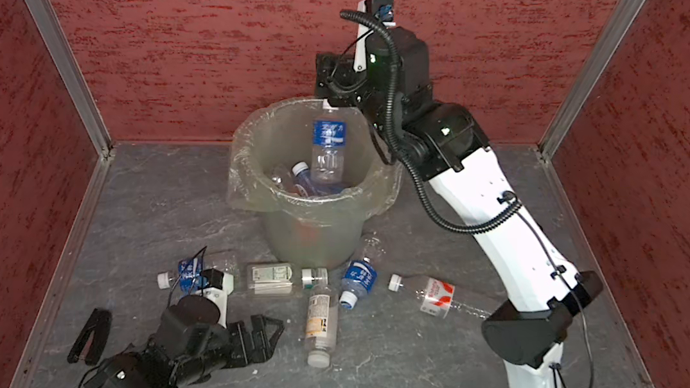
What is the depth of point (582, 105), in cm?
113.0
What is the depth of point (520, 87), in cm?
112.7
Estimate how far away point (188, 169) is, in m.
1.190
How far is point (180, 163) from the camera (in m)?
1.204
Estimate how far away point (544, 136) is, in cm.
124.7
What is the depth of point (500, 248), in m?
0.512
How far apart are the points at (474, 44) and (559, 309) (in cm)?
71.5
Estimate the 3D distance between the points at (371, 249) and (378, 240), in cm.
3.4
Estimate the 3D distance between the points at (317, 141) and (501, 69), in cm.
50.9
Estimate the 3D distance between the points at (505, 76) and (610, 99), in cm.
22.6
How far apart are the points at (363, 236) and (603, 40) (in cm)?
66.5
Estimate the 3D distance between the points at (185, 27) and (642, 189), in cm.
100.0
